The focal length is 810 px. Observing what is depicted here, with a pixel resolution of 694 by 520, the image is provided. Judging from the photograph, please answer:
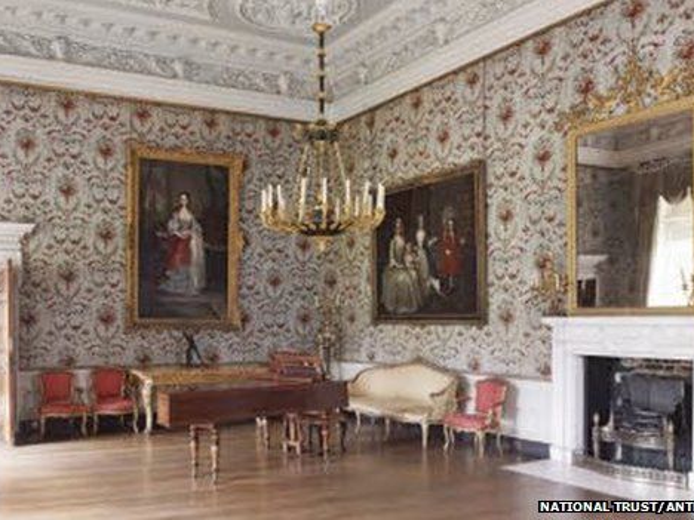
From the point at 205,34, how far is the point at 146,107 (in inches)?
54.1

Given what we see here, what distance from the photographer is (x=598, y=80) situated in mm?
8236

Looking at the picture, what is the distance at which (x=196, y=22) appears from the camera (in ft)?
36.5

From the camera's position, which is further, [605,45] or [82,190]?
[82,190]

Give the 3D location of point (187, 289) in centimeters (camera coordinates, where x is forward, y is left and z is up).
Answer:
(1199, 235, -44)

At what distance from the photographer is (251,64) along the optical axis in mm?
12302

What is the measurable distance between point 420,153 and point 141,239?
4159 mm

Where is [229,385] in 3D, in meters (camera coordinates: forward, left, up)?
(8.39, 1.21, -1.30)

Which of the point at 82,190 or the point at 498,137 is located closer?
the point at 498,137

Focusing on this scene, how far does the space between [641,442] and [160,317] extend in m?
6.88

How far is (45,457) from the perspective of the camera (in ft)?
29.5

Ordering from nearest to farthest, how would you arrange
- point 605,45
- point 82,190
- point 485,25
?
point 605,45, point 485,25, point 82,190

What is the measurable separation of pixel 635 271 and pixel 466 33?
12.7 feet

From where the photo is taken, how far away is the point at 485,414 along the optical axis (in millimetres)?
9145

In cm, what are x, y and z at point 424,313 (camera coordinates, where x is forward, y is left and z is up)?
(1073, -103, -71)

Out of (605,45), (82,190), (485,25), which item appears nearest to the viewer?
(605,45)

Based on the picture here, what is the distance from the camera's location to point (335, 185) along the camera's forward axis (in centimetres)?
1309

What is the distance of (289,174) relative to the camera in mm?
12972

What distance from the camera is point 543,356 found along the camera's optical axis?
8.82 m

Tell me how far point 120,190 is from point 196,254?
1415 mm

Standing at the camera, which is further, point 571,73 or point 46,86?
point 46,86

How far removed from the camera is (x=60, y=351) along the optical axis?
436 inches

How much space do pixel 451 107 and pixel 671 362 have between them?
4.47 metres
